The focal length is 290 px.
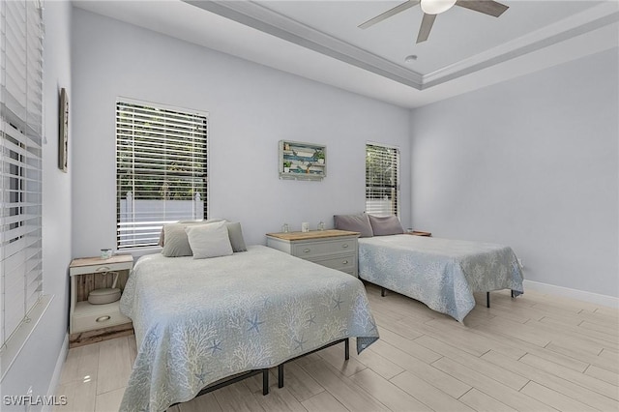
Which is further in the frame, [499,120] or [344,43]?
[499,120]

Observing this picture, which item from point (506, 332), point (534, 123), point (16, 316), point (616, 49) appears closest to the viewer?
point (16, 316)

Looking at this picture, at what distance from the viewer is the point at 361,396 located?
5.86 feet

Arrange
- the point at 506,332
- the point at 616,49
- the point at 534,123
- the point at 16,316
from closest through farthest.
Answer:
the point at 16,316, the point at 506,332, the point at 616,49, the point at 534,123

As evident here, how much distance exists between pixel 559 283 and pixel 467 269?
72.7 inches

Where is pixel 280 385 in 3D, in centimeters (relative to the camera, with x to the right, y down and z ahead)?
(-19, 117, 186)

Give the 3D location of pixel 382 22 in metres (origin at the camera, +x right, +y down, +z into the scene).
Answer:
(0.80, -2.00, 3.13)

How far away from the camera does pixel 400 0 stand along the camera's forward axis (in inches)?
113

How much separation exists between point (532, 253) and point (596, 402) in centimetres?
263

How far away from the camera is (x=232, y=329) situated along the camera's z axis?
5.17 ft

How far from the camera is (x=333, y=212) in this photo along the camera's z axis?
4504mm

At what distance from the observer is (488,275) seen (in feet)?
10.3

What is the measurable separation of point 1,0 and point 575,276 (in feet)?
17.3

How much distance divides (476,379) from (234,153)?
10.4 feet

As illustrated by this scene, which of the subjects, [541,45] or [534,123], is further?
[534,123]

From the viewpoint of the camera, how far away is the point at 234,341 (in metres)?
1.58

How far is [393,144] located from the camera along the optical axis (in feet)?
17.5

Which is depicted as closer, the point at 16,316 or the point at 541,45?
the point at 16,316

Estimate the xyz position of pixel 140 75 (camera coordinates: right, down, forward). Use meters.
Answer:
(-1.74, -1.34, 2.95)

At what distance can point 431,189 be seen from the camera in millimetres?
5207

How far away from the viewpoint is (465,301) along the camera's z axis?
108 inches

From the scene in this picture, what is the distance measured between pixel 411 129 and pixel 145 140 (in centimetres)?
459

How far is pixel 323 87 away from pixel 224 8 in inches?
75.8
